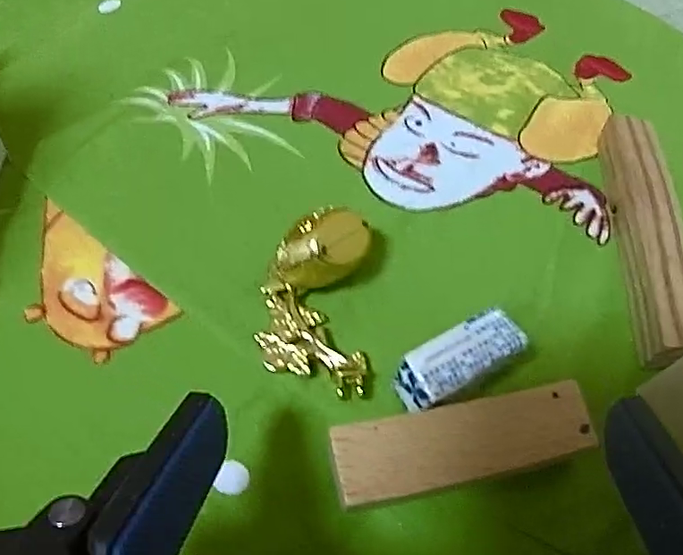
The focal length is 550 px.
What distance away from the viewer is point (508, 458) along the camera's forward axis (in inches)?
4.52

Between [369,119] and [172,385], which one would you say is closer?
[172,385]

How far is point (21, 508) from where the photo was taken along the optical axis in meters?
0.12

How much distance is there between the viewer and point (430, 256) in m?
0.16

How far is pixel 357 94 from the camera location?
0.20 metres

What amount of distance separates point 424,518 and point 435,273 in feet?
0.23

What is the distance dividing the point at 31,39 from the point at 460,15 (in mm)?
211

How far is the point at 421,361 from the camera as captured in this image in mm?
128

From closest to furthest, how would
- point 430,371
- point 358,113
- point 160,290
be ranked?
1. point 430,371
2. point 160,290
3. point 358,113

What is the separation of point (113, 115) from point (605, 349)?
0.632ft

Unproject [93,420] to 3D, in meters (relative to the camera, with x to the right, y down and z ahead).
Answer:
(-0.070, 0.040, 0.140)

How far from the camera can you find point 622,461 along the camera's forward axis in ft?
0.30

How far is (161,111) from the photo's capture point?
195 millimetres

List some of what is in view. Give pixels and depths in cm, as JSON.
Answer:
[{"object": "pale wooden block", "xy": [459, 442], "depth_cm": 11.6}, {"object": "blue-white packet", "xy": [464, 358], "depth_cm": 12.7}]

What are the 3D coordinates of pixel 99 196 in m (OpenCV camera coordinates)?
(-0.084, -0.027, 0.176)

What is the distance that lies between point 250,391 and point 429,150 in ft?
0.33

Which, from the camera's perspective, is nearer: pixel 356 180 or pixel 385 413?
pixel 385 413

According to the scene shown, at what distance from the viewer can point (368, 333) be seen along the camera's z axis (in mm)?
151
